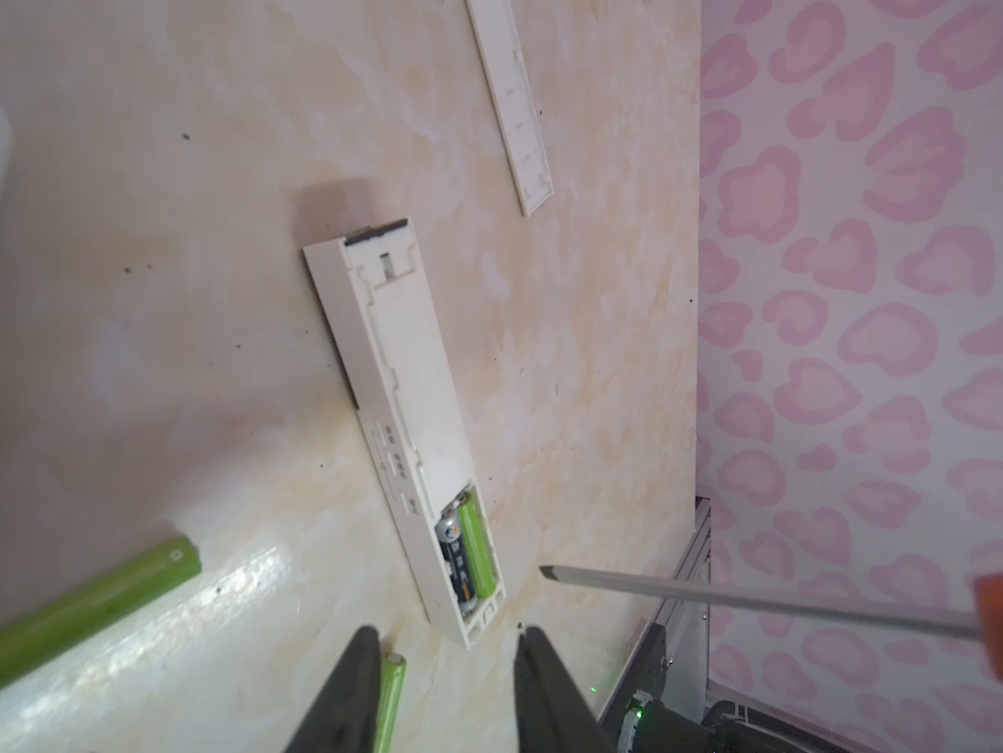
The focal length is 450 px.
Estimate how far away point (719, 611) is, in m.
0.63
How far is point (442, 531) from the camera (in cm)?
16.1
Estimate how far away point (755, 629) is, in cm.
60.6
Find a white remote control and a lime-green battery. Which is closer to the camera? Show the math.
White remote control: pixel (412, 414), depth ≈ 14.4 cm
Lime-green battery: pixel (477, 552), depth ≈ 17.5 cm
Comparison: 14.4 < 17.5
Closer: white remote control
